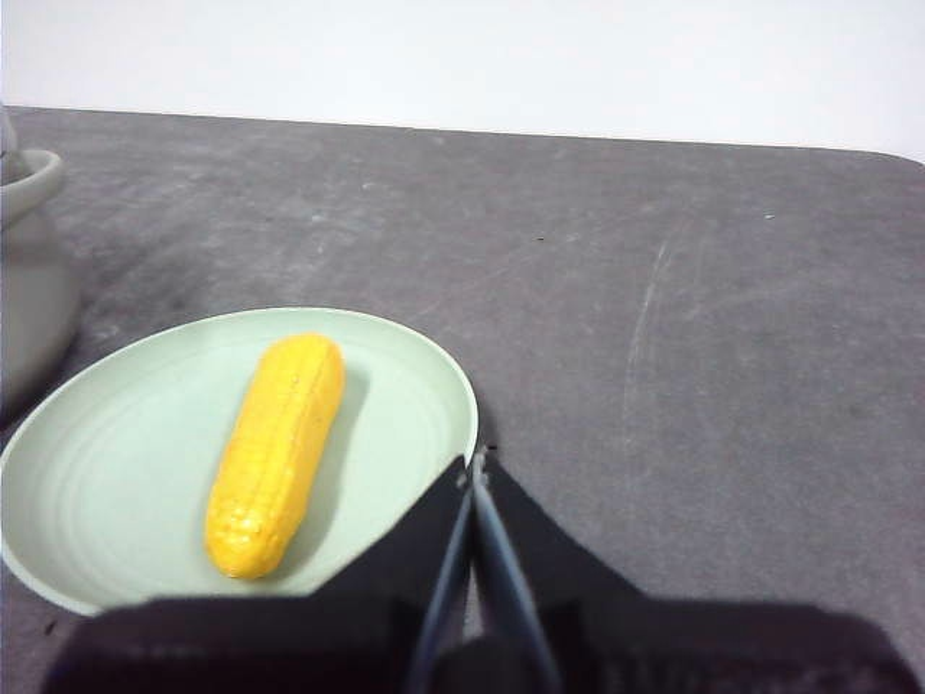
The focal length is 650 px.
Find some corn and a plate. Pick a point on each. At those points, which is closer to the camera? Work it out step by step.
Corn: pixel (257, 502), depth ~ 24.1 cm
Plate: pixel (110, 463), depth ~ 29.8 cm
Comparison: 24.1 < 29.8
Closer: corn
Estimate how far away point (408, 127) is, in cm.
78.4
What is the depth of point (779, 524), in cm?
27.9
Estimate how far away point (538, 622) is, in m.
0.074
